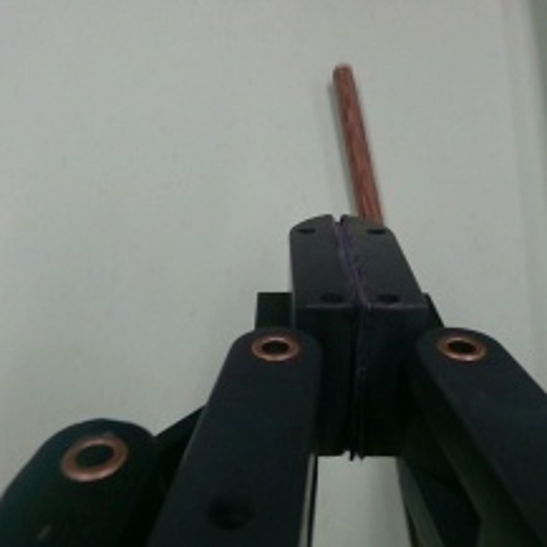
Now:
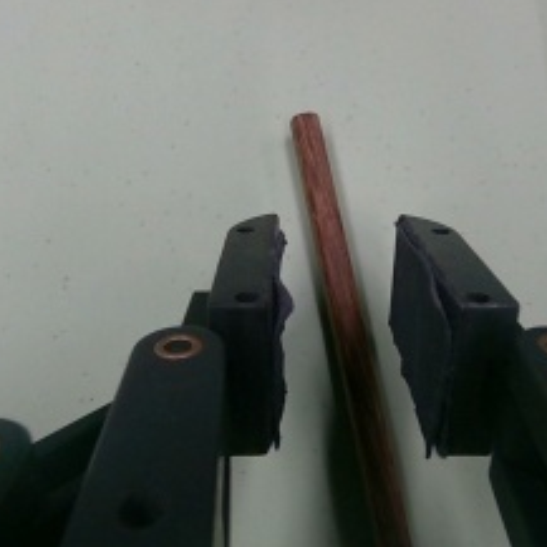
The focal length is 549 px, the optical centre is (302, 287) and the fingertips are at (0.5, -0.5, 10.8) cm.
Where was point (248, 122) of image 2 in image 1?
[300, 72]
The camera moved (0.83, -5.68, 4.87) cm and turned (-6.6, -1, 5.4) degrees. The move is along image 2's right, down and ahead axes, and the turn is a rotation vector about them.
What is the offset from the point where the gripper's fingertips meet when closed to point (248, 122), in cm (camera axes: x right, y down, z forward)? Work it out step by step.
Match in image 1: (300, 72)
Lens distortion: small
With the camera's turn undone = (300, 72) rotated by (6.6, 1, -5.4) degrees = (285, -4)
Parallax in y = -4 - 122 = -126 px
Pixels from centre = -4 - 287 = -291 px
Depth = (focal length * move down - pixels from centre * move ahead) / parallax = (549 * (-5.68) - (-291) * 4.87) / (-126) = (-3118.32 - (-1417.17)) / (-126) = -1701.15 / (-126) = 13.5 cm
Right of the camera = (x - centre x) * depth / focal length = (248 - 302) * 13.5 / 549 = -1.3 cm
Down from the camera = (y - centre y) * depth / focal length = (122 - 287) * 13.5 / 549 = -4.1 cm
Offset = (right, down, depth) - fingertips = (-1.3, -4.1, 13.5) - (0.5, -0.5, 10.8) = (-1.8, -3.6, 2.7) cm
Between the fingers? no
